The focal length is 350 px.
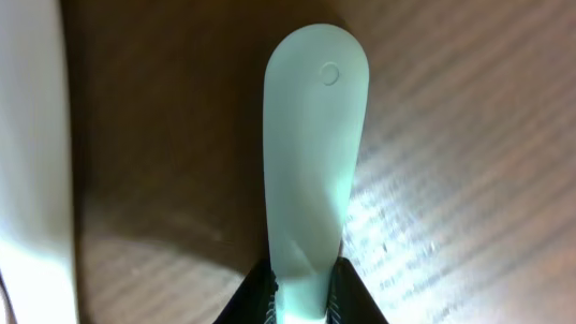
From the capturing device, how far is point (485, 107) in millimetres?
80

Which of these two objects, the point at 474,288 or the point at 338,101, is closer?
the point at 338,101

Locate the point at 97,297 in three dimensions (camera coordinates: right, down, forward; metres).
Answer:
(-0.052, 0.037, 0.096)

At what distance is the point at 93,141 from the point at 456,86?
81 millimetres

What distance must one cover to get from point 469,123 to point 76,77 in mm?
87

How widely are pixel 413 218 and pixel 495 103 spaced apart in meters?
0.035

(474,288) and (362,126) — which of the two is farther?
(474,288)

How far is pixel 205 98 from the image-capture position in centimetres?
7.4

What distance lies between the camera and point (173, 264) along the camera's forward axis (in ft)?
0.305

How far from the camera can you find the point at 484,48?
73 millimetres

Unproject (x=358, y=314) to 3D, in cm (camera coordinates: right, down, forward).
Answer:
(1.3, 2.9, 6.5)

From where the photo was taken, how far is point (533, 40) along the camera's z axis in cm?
7.3

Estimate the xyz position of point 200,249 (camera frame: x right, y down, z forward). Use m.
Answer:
(-0.023, 0.023, 0.092)

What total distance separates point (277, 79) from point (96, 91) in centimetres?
3.7

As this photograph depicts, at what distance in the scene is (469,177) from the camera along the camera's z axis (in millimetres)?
88

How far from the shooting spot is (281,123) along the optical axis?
0.074 metres

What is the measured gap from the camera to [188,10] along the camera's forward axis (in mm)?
66

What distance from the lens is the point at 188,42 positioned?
0.226ft

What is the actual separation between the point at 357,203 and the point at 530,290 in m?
0.070

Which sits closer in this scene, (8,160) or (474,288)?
(8,160)

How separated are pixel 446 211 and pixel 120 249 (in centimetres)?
8.6
